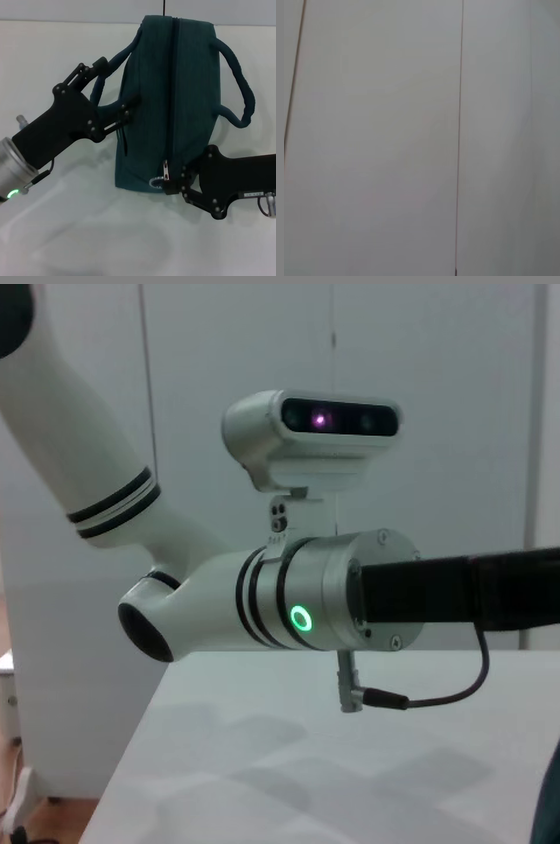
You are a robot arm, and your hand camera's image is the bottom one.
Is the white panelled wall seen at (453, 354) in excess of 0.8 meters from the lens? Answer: yes
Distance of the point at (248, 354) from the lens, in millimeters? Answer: 1262 millimeters
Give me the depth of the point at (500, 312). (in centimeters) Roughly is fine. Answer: 120 centimeters
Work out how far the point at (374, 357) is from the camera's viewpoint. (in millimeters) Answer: 1239 millimeters
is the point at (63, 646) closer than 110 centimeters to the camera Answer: no
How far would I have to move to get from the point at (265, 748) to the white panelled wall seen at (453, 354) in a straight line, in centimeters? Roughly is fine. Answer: 90 centimeters
